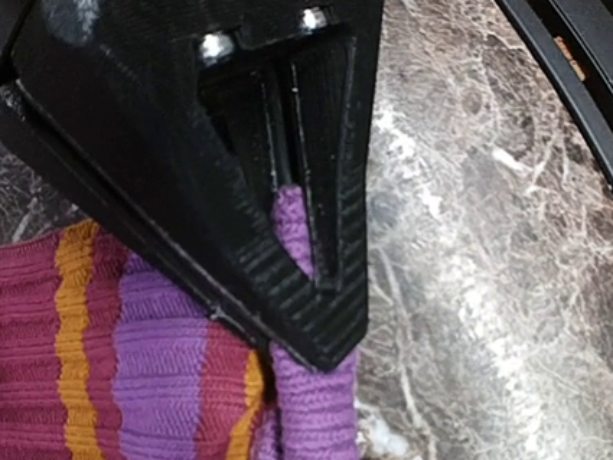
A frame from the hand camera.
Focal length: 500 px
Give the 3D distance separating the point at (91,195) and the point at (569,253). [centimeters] They're about 11.1 cm apart.
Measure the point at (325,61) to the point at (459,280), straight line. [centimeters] About 6.1 cm.
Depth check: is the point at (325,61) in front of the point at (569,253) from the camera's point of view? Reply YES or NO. YES
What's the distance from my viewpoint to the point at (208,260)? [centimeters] It's roughly 7.5 cm from the lens.
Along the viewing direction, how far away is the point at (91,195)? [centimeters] 7.8 cm or so.
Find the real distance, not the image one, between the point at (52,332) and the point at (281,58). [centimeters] About 8.2 cm apart.
